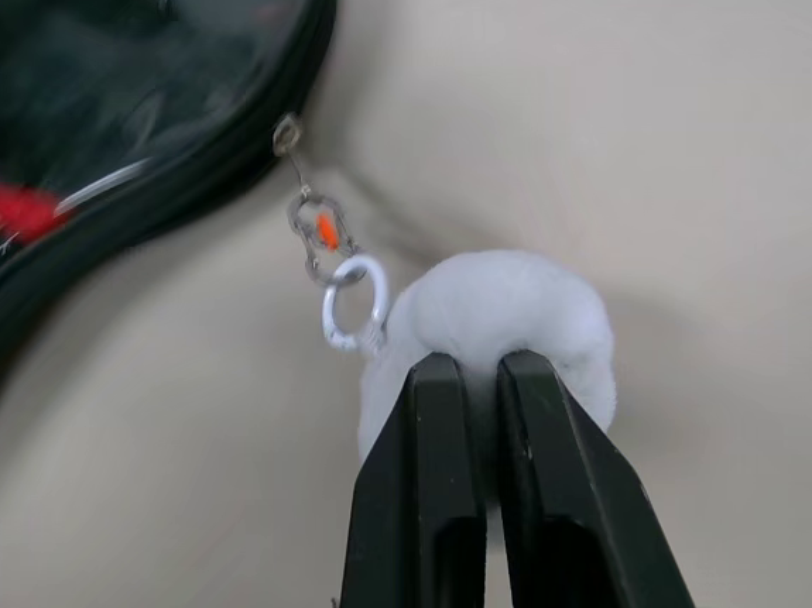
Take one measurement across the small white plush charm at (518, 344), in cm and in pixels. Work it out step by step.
Real size ≈ 4.6 cm
Endpoints: (366, 364), (611, 332)
Size in the image = √((611 - 366)² + (364 - 332)²) = 247 px
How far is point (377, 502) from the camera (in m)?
0.06
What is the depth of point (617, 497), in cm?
6.3
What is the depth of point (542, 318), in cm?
9.2
